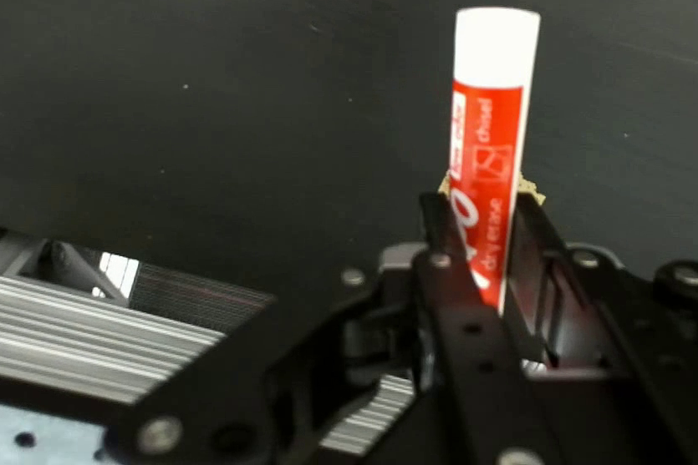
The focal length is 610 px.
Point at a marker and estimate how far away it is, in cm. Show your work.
Location: (498, 115)
Endpoints: (449, 153), (521, 162)
Size in the image = √((521 − 449)² + (162 − 153)²) = 73 px
Physical size ≈ 1.7 cm
Distance = focal length × physical size ÷ size in the image = 610 × 1.7 ÷ 73 = 14.2 cm
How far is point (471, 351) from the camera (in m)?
0.09
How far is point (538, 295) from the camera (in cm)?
13.4
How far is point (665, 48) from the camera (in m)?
0.27
